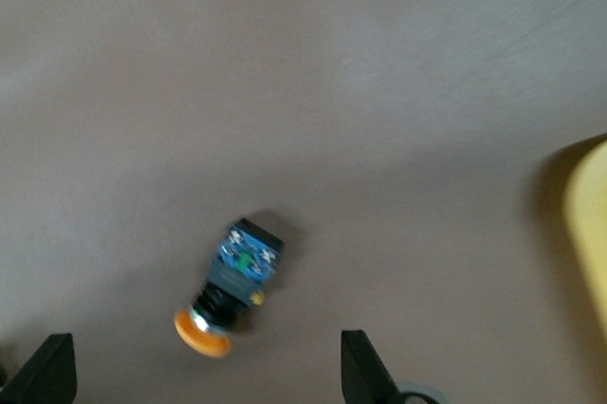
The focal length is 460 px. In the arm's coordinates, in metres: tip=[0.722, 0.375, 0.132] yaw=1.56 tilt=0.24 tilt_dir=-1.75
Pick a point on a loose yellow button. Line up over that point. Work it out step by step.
Loose yellow button: pixel (230, 289)
Spot straight below the gripper: (261, 261)
Offset right in the picture ≈ -0.019 m
Offset up in the picture ≈ -0.018 m
Picture right, in the arm's axes = (cos(yaw), sin(yaw)) = (cos(1.56), sin(1.56)) = (0.011, 1.000)
Picture up, in the arm's axes = (-sin(yaw), cos(yaw)) = (-1.000, 0.011)
Move = offset right * picture right + offset up * picture up = -0.019 * (0.011, 1.000) + (-0.018) * (-1.000, 0.011) = (0.018, -0.019) m
New position = tip + move = (0.722, 0.375) + (0.018, -0.019) = (0.740, 0.356) m
Length of the move = sqrt(0.018^2 + (-0.019)^2) = 0.026 m
Already lined up (within 0.02 m)? 0.026 >= 0.02, so no
